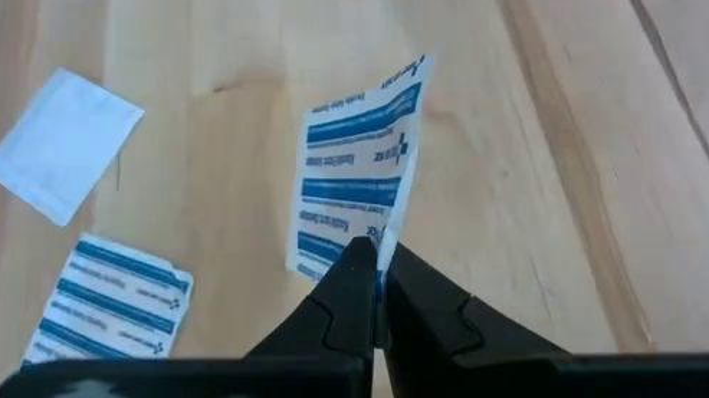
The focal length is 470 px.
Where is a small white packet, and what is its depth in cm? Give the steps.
Location: (52, 155)
Edges: (21, 199), (101, 88)
Size in the image = sqrt((101 - 21)^2 + (199 - 88)^2) = 137 px
Actual size: about 6.0 cm
Distance = focal length * actual size / size in the image = 470 * 6.0 / 137 = 20.6 cm
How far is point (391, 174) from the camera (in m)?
0.106
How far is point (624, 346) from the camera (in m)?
0.132
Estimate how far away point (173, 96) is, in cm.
20.5
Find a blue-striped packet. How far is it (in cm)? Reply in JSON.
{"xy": [117, 306], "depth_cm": 17.5}
